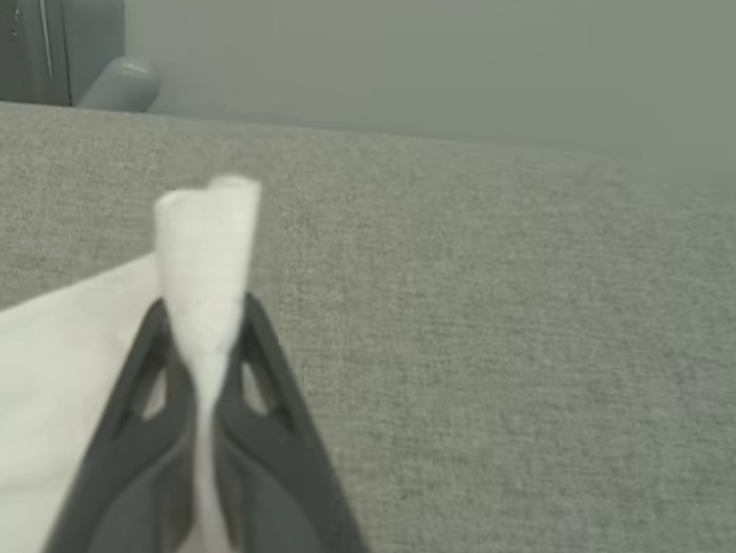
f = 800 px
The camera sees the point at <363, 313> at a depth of 195 millimeters.
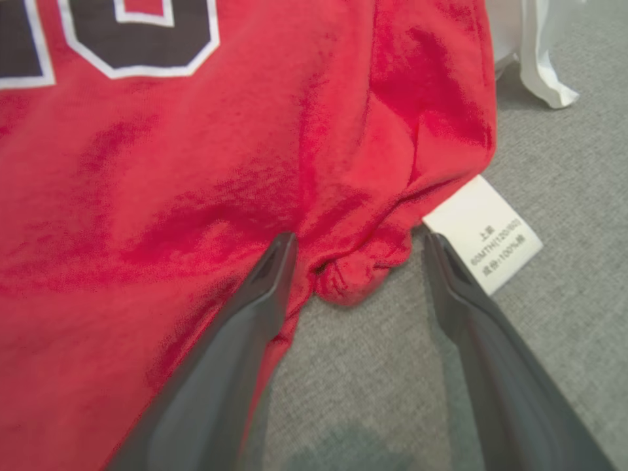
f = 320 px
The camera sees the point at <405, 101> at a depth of 122 millimeters.
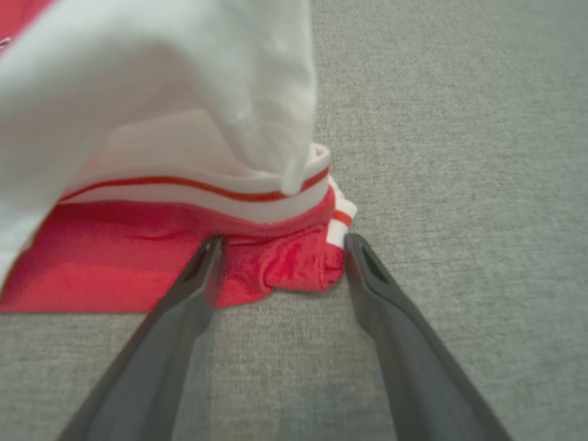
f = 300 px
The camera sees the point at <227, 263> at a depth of 95 millimeters.
